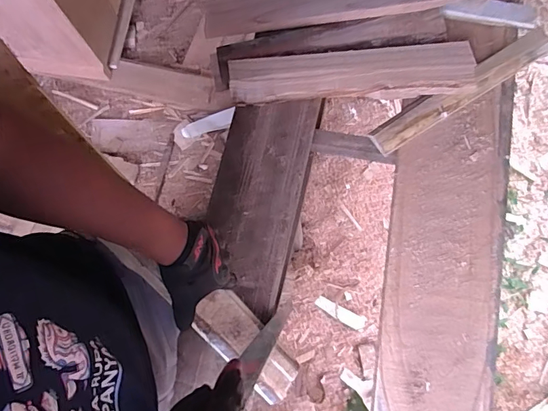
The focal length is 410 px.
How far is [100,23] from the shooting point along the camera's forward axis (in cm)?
130.4

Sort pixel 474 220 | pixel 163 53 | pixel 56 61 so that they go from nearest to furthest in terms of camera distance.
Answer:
pixel 474 220
pixel 56 61
pixel 163 53

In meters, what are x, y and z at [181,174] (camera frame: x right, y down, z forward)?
(-0.322, -0.107, 1.435)

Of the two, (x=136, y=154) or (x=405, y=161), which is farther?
(x=136, y=154)

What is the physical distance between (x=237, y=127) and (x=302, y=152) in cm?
12.9

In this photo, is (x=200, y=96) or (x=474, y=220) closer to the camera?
(x=474, y=220)

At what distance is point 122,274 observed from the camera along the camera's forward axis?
1.747ft

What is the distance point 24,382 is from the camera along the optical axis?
23.5cm

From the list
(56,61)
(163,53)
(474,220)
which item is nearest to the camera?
(474,220)

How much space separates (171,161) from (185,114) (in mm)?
172

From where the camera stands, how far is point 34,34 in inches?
47.74

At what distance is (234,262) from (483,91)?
53.2 centimetres

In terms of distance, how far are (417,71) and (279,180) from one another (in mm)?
302

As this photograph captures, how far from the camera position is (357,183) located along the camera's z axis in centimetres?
144.8

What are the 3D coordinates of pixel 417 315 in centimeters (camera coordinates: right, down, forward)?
(23.5, 18.1, 67.9)

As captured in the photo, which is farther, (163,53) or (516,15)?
(163,53)

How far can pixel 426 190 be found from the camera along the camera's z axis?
0.721m

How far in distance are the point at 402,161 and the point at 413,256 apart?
0.542 feet

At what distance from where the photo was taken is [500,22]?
76.5 cm

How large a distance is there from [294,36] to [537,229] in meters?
1.729

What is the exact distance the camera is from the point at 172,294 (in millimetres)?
526

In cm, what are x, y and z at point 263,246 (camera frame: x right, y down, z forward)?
(-1.8, 7.1, 71.5)

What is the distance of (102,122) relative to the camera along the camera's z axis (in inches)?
57.16
